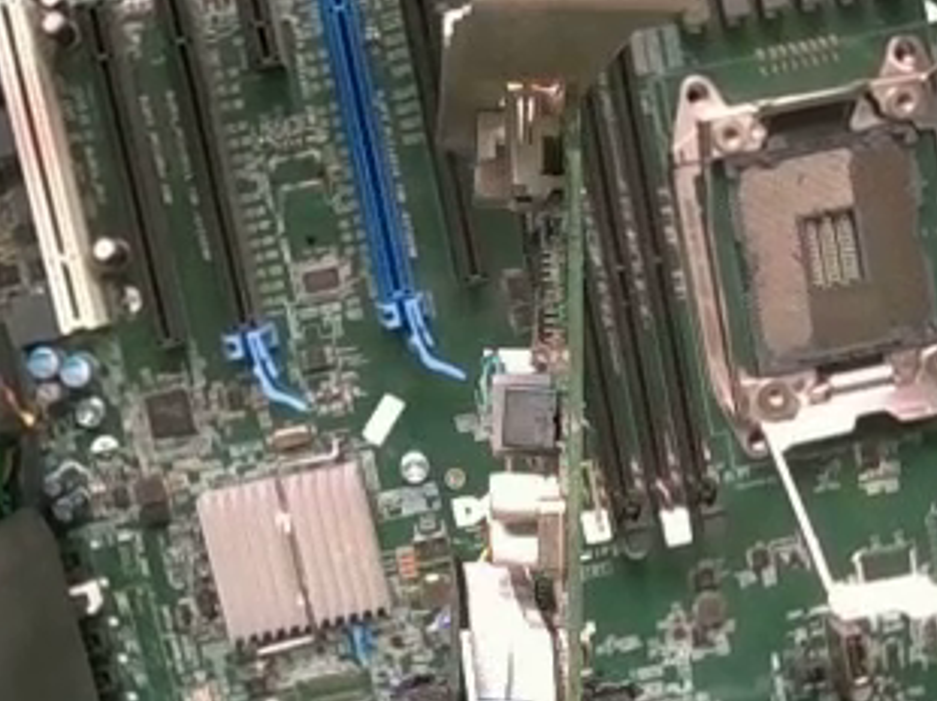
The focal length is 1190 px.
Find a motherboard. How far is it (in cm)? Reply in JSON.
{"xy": [285, 324], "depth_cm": 31.9}
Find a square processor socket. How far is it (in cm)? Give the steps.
Position in the image: (829, 203)
Endpoints: (815, 127), (849, 360)
Span in the image = √((849 − 815)² + (360 − 127)²) = 235 px
Real span ≈ 6.3 cm
Depth = focal length × real span / span in the image = 1190 × 6.3 / 235 = 31.9 cm
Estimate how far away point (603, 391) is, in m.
0.320
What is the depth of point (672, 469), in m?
0.322
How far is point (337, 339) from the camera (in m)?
0.320
